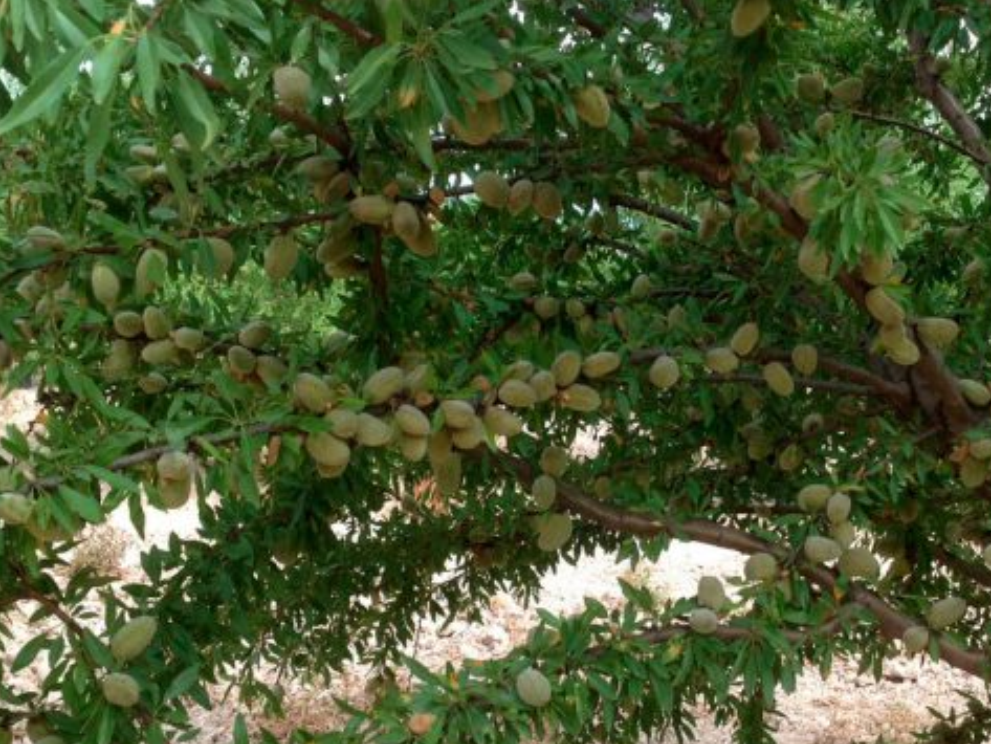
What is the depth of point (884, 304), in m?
1.35
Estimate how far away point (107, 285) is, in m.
1.25
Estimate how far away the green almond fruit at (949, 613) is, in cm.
145.4
